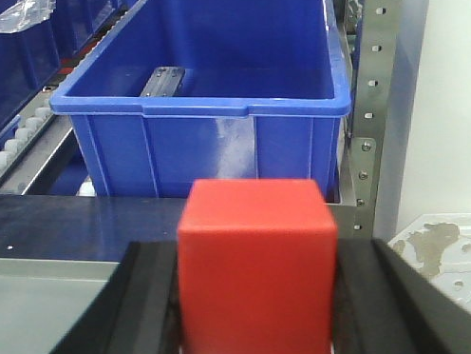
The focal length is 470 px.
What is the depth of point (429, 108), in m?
0.74
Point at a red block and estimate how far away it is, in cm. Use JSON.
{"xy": [257, 239], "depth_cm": 9.2}
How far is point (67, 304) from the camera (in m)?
0.43
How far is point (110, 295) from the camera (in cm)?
9.2
